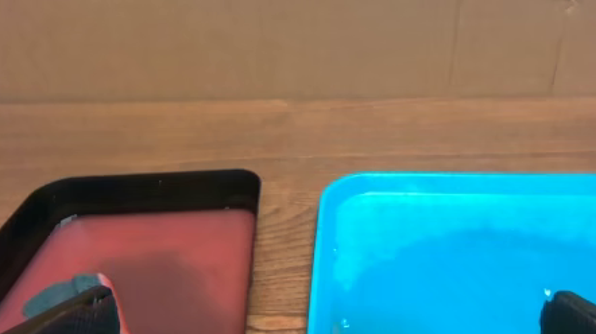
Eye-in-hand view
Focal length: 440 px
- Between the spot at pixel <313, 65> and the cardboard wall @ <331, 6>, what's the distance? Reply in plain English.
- A straight line from the spot at pixel <313, 65> to the cardboard wall @ <331, 6> would be 8.2 cm long.
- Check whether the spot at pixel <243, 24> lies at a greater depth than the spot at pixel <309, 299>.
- yep
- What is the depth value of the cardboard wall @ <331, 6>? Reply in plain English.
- In this image, the depth of the cardboard wall @ <331, 6> is roughly 55.7 cm.
